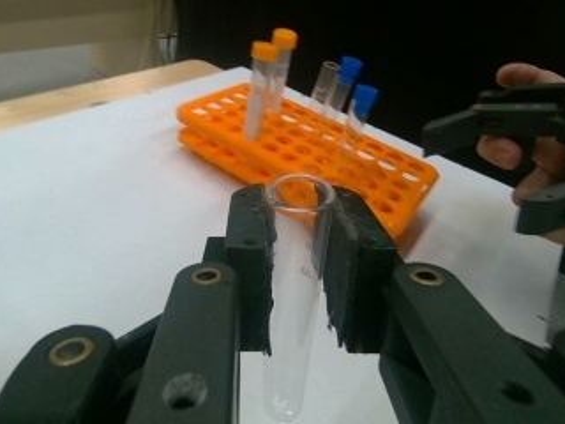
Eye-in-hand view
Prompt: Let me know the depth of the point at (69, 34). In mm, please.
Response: 1465 mm

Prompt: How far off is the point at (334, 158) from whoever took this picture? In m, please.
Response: 0.362 m

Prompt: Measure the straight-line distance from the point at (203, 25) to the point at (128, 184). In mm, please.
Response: 1232 mm

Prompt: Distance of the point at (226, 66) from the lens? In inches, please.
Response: 58.0 in

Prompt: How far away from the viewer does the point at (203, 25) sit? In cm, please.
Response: 137.9 cm

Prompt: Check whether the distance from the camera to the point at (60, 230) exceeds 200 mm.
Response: yes

